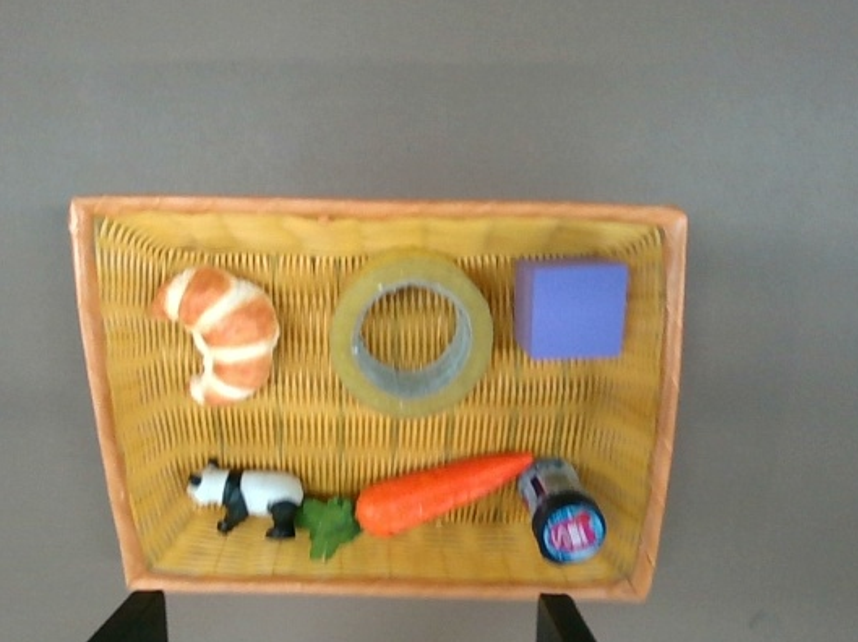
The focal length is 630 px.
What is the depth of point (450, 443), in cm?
49.8
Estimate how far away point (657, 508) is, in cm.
44.3
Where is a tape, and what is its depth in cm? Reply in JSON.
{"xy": [398, 393], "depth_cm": 44.0}
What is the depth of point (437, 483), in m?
0.483
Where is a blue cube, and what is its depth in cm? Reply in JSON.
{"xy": [571, 303], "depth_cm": 40.5}
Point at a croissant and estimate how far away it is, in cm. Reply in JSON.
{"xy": [229, 316], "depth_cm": 42.1}
